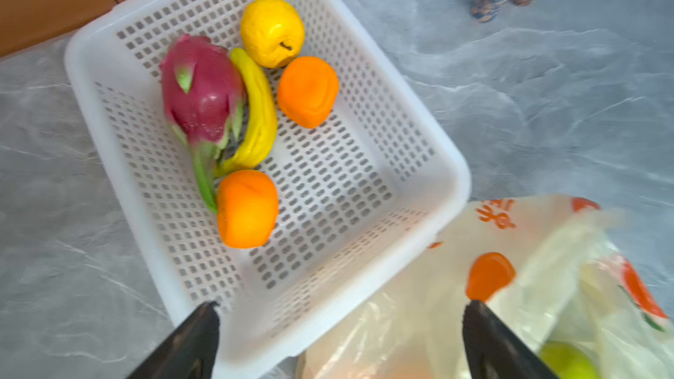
[request] To tow the green fruit at pixel column 564, row 359 over to the banana, which way should the robot drag it, right or left?
[reply] Left.
[request] Looking at a transparency of this image from its reverse side, is the bag at pixel column 540, row 276 to the right or left?
[reply] Left.
[request] Which sideways nudge to the green fruit at pixel column 564, row 359 is the risky one with the banana nearby, right or left from the camera's view?
[reply] Left.
